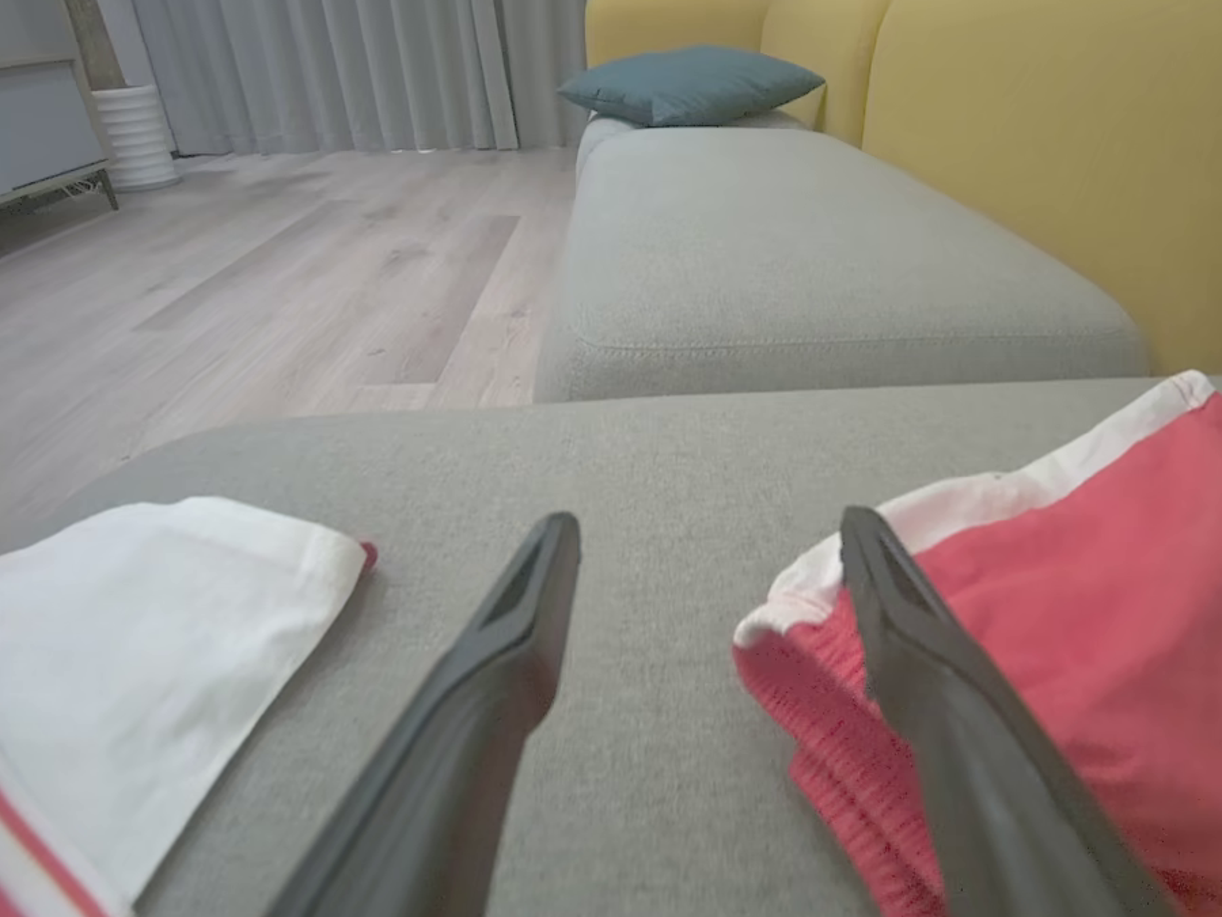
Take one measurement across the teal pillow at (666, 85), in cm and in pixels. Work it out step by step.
True size ≈ 63.6 cm
Opposite edges: (564, 85), (818, 85)
Size in the image = 818 − 564 = 254 px
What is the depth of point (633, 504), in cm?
29.2
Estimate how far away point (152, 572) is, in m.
0.21
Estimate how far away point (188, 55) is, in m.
3.00
